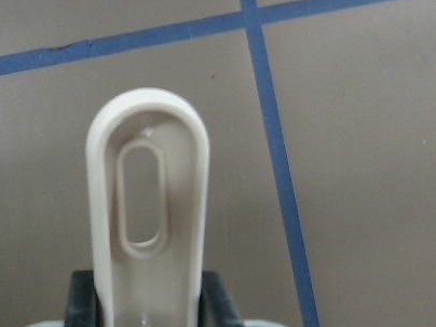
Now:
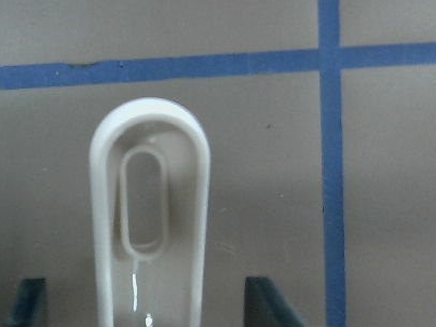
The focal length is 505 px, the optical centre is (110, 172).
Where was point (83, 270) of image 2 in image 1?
[83, 211]
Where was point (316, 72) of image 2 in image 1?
[243, 30]
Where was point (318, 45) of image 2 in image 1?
[241, 8]
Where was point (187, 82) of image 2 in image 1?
[143, 50]
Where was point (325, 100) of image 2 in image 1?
[253, 50]
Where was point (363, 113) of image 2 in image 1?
[284, 57]
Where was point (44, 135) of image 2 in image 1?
[37, 107]
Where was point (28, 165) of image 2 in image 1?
[27, 132]
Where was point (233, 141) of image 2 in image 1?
[186, 92]
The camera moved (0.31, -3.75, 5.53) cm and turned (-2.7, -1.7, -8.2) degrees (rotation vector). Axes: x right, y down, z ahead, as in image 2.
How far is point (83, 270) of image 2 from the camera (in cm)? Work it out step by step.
Same point in image 1: (83, 211)
Lens distortion: small
Without the rotation = (83, 211) rotated by (2.7, 1.7, 8.2) degrees = (94, 184)
Parallax in y = 184 - 270 = -86 px
Pixels from centre = 184 - 172 = 12 px
Depth = (focal length * move down - pixels from centre * move ahead) / parallax = (505 * (-3.75) - 12 * 5.53) / (-86) = (-1893.75 - 66.36) / (-86) = -1960.11 / (-86) = 22.8 cm
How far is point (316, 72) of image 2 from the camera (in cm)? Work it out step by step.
Same point in image 1: (243, 30)
Lens distortion: small
Without the rotation = (243, 30) rotated by (2.7, 1.7, 8.2) degrees = (282, 25)
Parallax in y = 25 - 72 = -47 px
Pixels from centre = 25 - 172 = -147 px
Depth = (focal length * move down - pixels from centre * move ahead) / parallax = (505 * (-3.75) - (-147) * 5.53) / (-47) = (-1893.75 - (-812.91)) / (-47) = -1080.84 / (-47) = 23.0 cm
